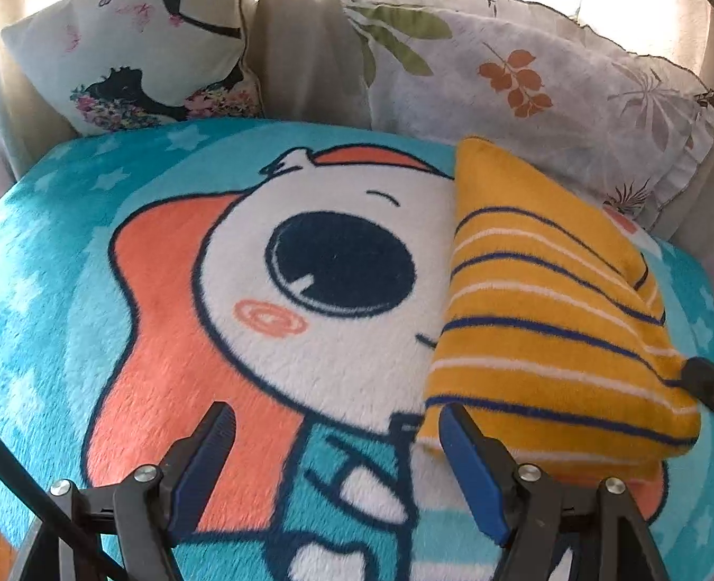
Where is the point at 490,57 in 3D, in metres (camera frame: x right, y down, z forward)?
(0.134, -0.231, 0.239)

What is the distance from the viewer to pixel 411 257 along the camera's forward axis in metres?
0.237

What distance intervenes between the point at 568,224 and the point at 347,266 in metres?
0.165

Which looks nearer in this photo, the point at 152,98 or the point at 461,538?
the point at 461,538

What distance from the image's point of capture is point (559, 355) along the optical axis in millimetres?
137

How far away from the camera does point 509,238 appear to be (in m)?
0.176

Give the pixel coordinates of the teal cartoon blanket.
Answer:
[51,282]

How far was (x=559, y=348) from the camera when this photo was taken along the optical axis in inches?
5.46

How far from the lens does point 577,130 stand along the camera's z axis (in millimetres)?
266

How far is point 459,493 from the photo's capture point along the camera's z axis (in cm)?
14.3

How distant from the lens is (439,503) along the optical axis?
13.9 centimetres

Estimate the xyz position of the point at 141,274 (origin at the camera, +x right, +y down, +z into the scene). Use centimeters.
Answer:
(-16.3, -1.5, 20.6)

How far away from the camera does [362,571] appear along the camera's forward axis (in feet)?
0.378

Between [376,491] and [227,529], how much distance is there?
81 millimetres

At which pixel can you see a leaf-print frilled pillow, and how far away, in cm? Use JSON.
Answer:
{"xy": [527, 80], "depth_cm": 24.4}

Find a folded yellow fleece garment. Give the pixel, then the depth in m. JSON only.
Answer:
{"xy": [554, 303], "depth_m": 0.150}

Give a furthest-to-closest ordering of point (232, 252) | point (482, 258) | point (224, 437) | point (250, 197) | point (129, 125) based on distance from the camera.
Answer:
point (129, 125), point (250, 197), point (232, 252), point (482, 258), point (224, 437)

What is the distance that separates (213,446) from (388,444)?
10.4 cm

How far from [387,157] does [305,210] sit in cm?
12.3

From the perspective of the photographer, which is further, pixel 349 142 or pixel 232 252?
pixel 349 142
